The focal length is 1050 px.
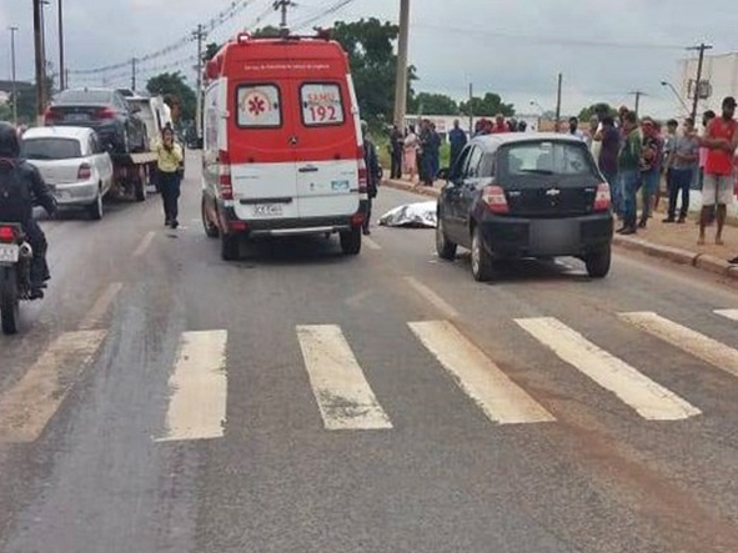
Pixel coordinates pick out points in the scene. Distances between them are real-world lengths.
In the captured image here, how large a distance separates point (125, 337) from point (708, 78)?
50968mm

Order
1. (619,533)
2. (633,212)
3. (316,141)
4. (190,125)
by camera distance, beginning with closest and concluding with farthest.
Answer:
1. (619,533)
2. (316,141)
3. (633,212)
4. (190,125)

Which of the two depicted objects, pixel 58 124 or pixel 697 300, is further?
pixel 58 124

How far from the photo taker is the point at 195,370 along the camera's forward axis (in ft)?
26.4

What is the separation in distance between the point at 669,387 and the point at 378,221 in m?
13.4

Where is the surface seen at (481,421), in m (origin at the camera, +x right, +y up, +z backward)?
(0.71, -0.91, -6.65)

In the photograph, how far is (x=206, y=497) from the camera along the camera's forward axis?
17.3 ft

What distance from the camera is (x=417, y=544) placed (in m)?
4.68

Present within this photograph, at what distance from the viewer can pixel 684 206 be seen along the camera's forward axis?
18680 millimetres

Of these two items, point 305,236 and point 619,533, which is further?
point 305,236

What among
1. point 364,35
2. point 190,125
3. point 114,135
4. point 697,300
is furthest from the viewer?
point 364,35

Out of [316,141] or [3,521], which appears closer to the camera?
[3,521]

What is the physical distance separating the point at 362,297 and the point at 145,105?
22.2 m

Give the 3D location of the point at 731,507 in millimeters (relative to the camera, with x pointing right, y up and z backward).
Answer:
(1755, -1121, -5164)

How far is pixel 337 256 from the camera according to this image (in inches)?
593

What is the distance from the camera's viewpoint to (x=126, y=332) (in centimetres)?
961

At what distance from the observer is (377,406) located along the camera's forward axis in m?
6.99

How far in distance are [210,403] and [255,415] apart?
0.42 m

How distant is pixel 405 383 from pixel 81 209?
16285 mm

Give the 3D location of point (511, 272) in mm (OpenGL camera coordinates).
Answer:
(1793, 47, -13314)

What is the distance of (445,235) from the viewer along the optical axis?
14.6m

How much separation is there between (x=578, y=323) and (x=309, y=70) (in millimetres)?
6269

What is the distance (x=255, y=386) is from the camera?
24.8ft
